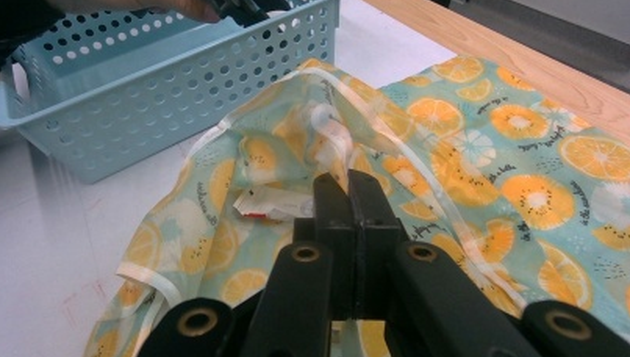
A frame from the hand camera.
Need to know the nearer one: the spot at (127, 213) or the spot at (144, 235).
the spot at (144, 235)
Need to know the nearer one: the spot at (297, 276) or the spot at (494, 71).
the spot at (297, 276)
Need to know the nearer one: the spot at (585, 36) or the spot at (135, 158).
the spot at (135, 158)
